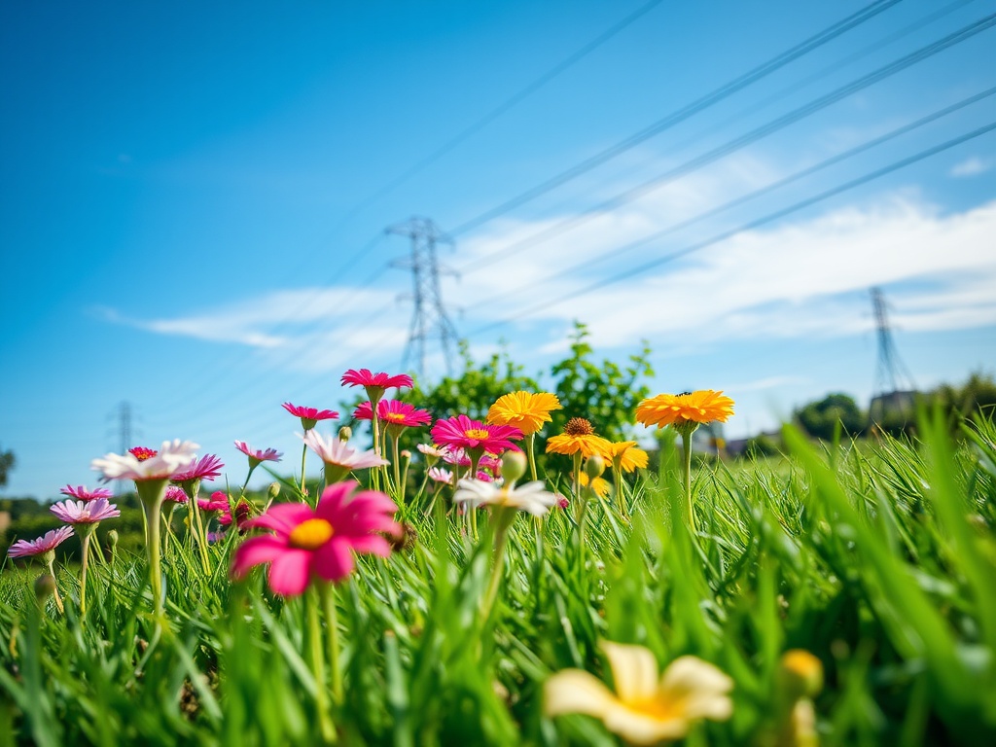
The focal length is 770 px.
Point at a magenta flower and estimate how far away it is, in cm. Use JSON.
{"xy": [319, 537], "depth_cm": 27.3}
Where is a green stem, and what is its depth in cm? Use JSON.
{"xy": [332, 637], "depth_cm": 24.7}
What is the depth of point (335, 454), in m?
0.375
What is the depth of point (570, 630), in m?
0.299
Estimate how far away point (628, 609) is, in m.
0.256
